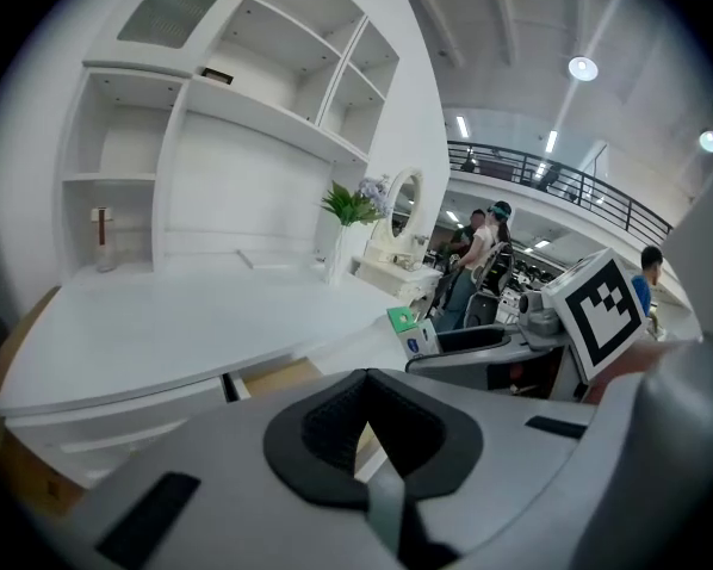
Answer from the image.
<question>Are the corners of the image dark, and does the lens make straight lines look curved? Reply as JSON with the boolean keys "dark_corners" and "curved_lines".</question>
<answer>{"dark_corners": true, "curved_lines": true}</answer>
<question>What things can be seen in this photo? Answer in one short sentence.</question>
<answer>There is a white desk with shelves and an open drawer, a vase of flowers, an oval mirror, a gripper, a black-and-white marker, a railing and some people.</answer>
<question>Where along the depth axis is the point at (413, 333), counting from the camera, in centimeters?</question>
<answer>About 15.6 centimetres.</answer>
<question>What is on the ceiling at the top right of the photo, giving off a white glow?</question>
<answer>Round ceiling lights</answer>
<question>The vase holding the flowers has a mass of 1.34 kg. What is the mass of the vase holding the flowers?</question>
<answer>1.34 kg</answer>
